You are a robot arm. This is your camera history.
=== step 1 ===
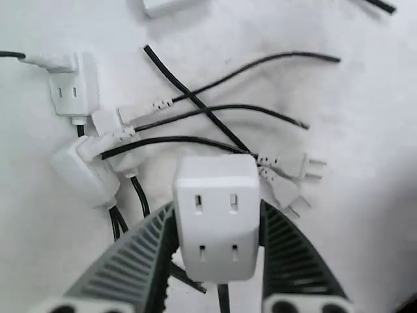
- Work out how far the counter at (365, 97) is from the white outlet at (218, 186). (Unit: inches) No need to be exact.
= 6
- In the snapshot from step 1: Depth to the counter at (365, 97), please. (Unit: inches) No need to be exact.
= 8
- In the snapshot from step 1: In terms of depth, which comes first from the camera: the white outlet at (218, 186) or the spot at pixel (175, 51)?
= white outlet at (218, 186)
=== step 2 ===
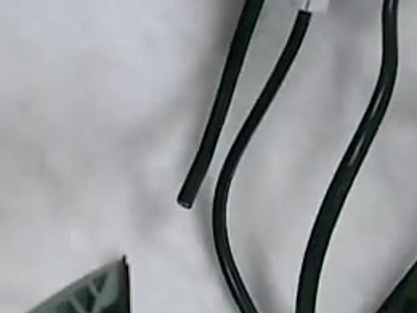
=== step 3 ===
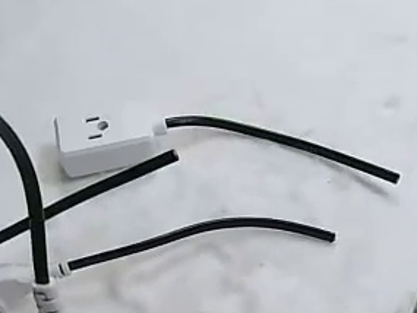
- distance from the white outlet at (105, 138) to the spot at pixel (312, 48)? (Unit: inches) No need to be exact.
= 5
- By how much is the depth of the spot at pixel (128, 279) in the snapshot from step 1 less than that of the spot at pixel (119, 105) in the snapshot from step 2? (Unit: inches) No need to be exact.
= 4
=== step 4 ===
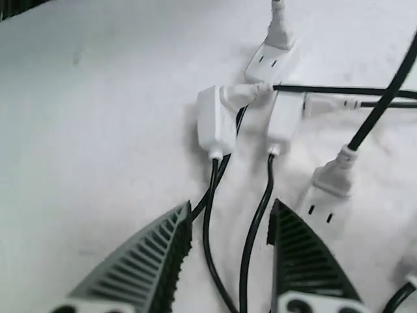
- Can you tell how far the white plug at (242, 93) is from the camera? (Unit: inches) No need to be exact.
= 8
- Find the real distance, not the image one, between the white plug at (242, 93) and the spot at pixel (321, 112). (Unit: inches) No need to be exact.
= 2
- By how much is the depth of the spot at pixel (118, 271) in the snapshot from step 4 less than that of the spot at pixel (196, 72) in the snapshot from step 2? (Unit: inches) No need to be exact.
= 4
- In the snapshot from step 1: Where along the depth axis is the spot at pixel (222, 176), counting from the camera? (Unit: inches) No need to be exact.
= 4
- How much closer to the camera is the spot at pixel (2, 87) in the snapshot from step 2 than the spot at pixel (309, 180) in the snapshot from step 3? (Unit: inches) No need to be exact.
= 5
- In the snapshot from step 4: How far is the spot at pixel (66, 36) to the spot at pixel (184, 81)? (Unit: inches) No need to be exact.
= 6
